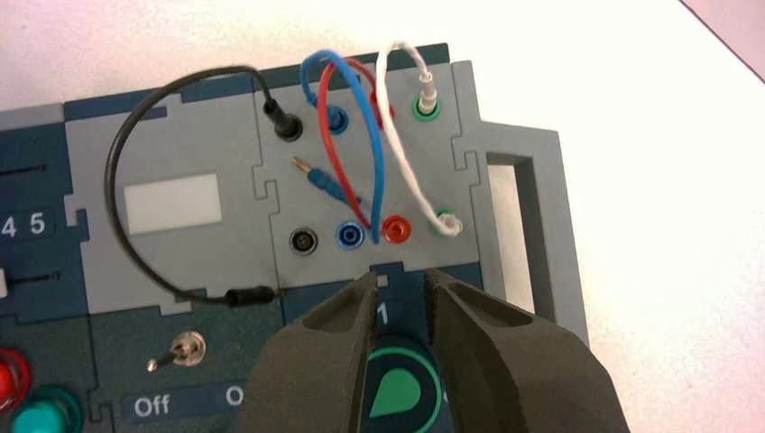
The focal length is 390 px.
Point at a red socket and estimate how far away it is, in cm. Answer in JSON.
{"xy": [396, 228], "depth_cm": 18.5}
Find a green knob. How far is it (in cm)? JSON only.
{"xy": [396, 388], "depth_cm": 16.5}
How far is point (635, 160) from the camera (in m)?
0.269
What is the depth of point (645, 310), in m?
0.266
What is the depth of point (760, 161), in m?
0.265
